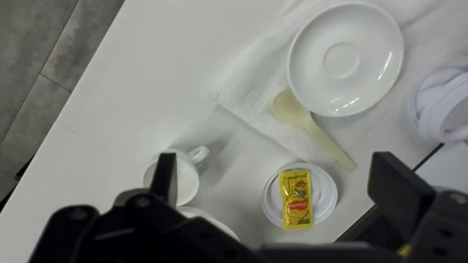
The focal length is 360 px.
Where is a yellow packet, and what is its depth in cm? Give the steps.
Location: (296, 199)
Opposite edges: (294, 170), (298, 228)
Apparent size = √((298 − 294)² + (228 − 170)²) = 58 px
Physical size ≈ 7.5 cm
Depth = focal length × physical size / apparent size = 360 × 7.5 / 58 = 46.6 cm
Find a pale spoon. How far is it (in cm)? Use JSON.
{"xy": [308, 128], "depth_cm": 40.7}
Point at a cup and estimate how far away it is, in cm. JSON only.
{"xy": [186, 179], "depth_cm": 41.4}
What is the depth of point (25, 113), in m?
1.38
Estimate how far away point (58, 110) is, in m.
1.37
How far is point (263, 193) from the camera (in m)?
0.44
